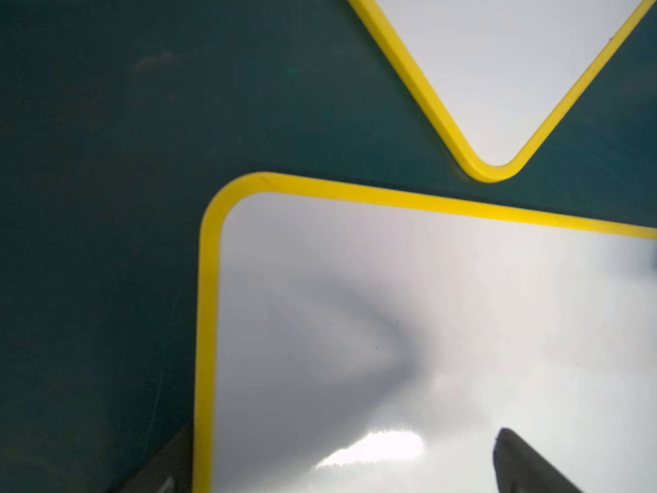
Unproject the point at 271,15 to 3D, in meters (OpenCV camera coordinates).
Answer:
(-0.018, -0.070, 0.102)

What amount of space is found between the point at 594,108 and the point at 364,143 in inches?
4.78

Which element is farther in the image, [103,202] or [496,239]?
[496,239]

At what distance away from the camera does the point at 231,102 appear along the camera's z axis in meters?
0.10

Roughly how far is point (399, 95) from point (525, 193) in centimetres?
6.9

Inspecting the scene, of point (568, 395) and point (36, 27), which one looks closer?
point (36, 27)

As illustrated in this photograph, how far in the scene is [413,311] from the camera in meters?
0.11

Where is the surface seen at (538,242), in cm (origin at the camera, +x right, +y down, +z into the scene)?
(9.4, -0.1, 13.0)

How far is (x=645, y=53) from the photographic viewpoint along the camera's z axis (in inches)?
5.87

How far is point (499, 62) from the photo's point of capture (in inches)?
4.83

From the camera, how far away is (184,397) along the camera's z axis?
3.74 inches

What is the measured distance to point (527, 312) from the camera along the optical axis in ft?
0.42

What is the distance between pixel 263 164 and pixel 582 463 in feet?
0.65

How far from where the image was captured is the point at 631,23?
14.5 cm

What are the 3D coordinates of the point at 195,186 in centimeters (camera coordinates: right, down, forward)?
(-4.1, -1.7, 9.6)

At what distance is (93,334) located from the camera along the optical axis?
0.09 m

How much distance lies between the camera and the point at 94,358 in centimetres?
8.9

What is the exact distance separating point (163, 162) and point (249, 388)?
2.81 inches

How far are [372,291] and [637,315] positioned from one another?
0.15 m

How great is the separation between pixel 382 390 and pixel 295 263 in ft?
0.18
